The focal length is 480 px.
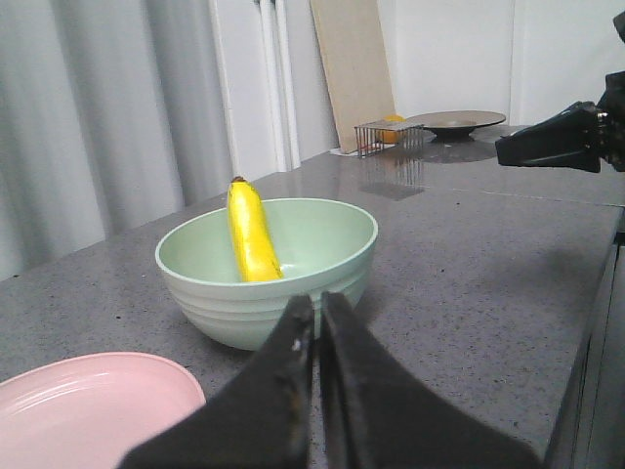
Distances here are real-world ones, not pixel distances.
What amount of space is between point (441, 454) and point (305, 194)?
796 millimetres

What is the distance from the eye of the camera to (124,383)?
1.253 feet

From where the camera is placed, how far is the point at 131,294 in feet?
1.805

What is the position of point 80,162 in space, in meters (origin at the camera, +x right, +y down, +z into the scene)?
(-0.341, -0.077, 0.711)

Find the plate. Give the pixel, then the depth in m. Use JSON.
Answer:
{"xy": [94, 406], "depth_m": 0.370}

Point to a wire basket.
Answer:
(388, 135)

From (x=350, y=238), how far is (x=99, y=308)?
28.4 centimetres

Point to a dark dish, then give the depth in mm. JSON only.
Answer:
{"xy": [459, 121], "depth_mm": 1229}

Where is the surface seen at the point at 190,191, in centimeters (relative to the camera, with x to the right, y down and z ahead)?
(-22.1, -4.2, 87.1)

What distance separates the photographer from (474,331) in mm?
431

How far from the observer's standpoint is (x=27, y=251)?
0.675 m

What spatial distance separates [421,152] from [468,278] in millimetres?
577

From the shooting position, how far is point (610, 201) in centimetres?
69.2

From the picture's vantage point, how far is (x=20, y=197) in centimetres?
65.8

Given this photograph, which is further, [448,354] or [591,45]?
[591,45]

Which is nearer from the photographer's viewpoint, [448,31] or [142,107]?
[142,107]

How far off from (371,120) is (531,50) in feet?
1.294

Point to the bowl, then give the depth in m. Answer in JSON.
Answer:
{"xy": [270, 283], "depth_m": 0.341}

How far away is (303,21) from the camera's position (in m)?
1.009

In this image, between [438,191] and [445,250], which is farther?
[438,191]

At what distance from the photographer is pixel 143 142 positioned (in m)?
0.782

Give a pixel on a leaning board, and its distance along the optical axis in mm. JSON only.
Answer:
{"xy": [351, 67], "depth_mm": 1127}
